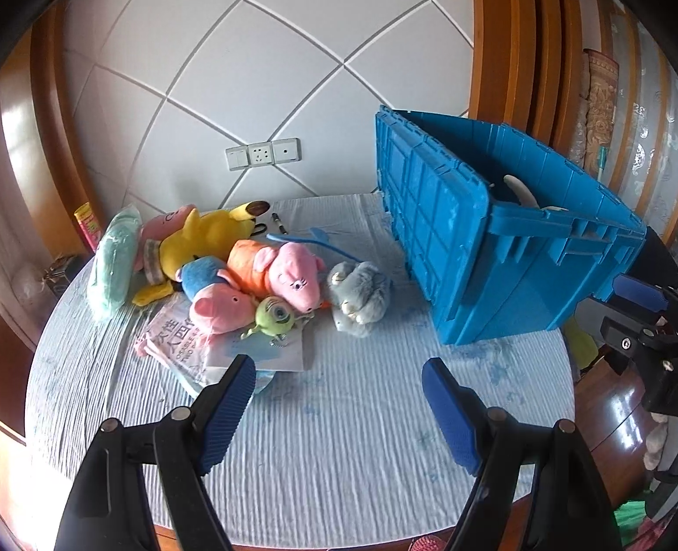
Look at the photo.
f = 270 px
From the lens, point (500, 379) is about 381 millimeters away.
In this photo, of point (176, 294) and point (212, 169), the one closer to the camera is point (176, 294).
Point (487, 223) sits 228 millimeters from the camera.
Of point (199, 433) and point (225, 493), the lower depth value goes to point (199, 433).
